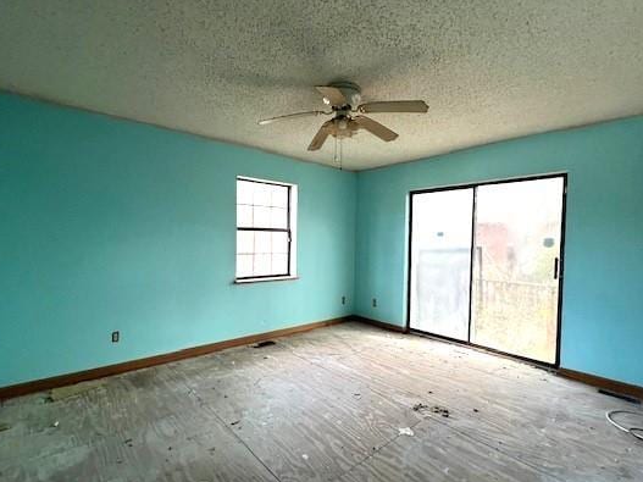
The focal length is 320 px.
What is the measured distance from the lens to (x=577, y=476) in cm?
188

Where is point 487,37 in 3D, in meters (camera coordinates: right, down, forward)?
(0.94, -1.16, 1.92)

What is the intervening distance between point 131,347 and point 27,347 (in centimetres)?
81

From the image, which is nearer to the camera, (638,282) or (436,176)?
(638,282)

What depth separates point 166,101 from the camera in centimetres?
280

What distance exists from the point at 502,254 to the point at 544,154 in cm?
116

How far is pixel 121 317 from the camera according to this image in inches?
124

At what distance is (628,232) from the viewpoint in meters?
3.05

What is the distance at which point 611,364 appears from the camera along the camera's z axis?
3.08m

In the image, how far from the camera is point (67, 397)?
8.61 feet

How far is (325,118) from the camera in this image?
3.16m

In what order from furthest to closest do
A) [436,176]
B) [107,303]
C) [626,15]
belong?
[436,176] > [107,303] > [626,15]

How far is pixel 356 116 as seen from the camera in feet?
8.47

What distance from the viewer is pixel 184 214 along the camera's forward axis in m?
3.61

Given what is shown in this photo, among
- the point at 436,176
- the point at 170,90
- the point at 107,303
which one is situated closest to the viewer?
the point at 170,90

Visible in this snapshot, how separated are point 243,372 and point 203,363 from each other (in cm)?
55

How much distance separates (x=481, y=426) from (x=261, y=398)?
1724 millimetres

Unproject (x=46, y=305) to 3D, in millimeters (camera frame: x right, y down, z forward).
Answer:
(-2414, 570, 2760)

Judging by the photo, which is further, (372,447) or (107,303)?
(107,303)

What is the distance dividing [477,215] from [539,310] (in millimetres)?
1291

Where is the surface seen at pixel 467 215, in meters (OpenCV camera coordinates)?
(1.88, -0.32, 4.27)

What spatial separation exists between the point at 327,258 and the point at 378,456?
332 cm

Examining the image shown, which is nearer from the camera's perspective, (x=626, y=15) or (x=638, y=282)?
(x=626, y=15)
